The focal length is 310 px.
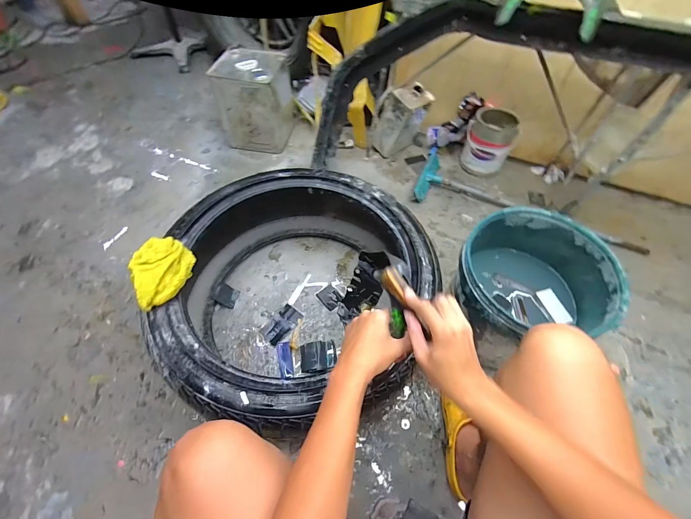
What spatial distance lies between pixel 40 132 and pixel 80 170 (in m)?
0.327

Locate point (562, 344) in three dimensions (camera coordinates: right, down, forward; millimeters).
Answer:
(273, 107, 391)

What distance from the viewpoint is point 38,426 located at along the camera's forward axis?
2.386ft

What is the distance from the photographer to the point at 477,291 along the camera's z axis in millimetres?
614

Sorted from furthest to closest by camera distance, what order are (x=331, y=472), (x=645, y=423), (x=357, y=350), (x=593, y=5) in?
(x=645, y=423), (x=593, y=5), (x=357, y=350), (x=331, y=472)

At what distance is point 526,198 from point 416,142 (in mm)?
521

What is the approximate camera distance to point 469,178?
1.309 metres

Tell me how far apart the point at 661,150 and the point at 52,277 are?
211.8cm

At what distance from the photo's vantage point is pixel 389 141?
50.58 inches

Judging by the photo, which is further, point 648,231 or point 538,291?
point 648,231

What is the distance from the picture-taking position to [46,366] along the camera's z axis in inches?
31.95

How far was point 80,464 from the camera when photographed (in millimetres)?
684

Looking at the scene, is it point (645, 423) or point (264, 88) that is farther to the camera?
point (264, 88)

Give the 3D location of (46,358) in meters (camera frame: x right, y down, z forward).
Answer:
(-0.794, 0.263, 0.825)

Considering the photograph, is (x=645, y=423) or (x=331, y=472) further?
(x=645, y=423)

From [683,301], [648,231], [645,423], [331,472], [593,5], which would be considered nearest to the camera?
[331,472]

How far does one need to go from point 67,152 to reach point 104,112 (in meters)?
0.330

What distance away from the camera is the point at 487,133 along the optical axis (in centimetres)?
118.9

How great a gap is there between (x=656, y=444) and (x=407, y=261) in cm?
73.7

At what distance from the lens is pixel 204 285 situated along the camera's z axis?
949 millimetres

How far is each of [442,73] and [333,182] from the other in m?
0.751

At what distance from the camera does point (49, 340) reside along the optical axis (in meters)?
0.873

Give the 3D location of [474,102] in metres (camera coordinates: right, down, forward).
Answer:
(0.495, -0.603, 1.195)
